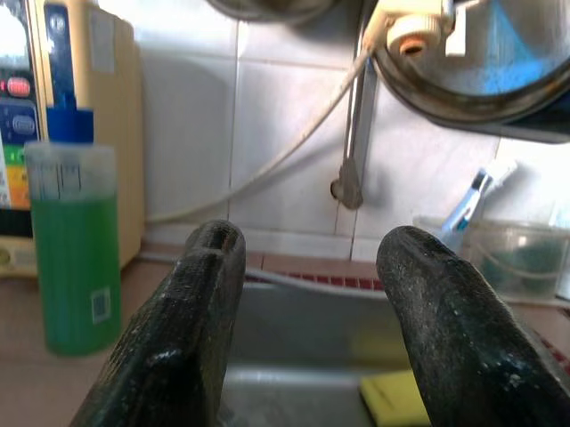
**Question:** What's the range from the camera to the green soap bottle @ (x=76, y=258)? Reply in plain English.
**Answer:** Around 267 mm.

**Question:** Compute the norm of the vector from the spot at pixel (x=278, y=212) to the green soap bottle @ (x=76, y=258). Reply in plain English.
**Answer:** Just about 300 mm.

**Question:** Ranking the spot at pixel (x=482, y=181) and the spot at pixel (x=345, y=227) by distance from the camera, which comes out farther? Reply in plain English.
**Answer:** The spot at pixel (x=345, y=227) is the more distant one.

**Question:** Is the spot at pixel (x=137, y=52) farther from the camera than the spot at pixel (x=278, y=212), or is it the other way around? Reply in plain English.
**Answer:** Farther: the spot at pixel (x=278, y=212)

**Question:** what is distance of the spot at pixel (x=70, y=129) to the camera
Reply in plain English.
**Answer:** 258 mm or so.

